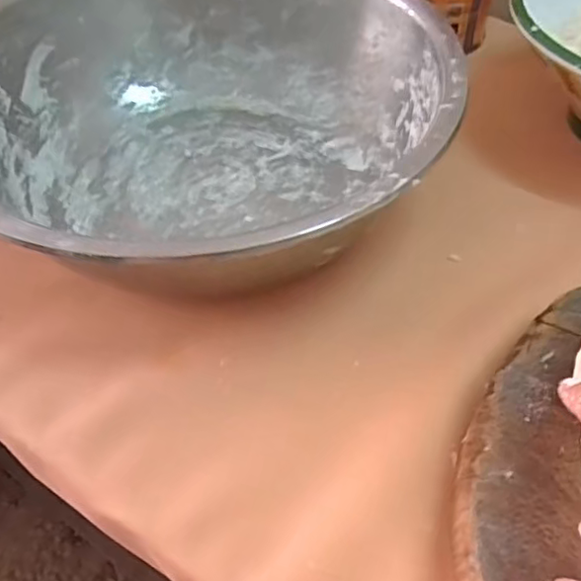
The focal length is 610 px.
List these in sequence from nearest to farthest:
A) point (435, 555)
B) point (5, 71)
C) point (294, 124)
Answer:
point (435, 555) < point (5, 71) < point (294, 124)

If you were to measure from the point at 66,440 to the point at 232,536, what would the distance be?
0.115m

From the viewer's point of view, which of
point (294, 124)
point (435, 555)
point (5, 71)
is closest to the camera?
point (435, 555)

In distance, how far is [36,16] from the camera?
19.61 inches

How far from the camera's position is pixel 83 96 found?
0.535m

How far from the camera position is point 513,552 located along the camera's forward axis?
0.261 metres

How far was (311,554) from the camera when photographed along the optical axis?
301mm

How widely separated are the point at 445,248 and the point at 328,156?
136 millimetres

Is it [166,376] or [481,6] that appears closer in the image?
[166,376]

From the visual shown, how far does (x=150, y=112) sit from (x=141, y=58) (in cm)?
4.7

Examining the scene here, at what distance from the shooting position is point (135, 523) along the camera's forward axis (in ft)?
1.056

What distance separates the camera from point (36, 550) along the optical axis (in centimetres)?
102.3

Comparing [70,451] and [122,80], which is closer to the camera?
[70,451]

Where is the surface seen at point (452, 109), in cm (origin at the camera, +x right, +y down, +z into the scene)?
(9.8, -10.8, 37.3)

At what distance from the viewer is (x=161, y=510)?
0.322m

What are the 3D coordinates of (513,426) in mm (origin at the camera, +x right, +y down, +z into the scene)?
(114, 70, 302)

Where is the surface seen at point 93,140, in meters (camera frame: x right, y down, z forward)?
(-0.161, -0.121, 0.532)

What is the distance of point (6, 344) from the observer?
393 millimetres

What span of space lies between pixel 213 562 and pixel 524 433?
0.171 meters

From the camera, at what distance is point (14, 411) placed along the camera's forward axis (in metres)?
0.372

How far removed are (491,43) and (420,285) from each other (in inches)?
13.37

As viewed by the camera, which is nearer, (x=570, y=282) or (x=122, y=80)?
(x=570, y=282)

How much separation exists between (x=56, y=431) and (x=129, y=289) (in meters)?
0.101
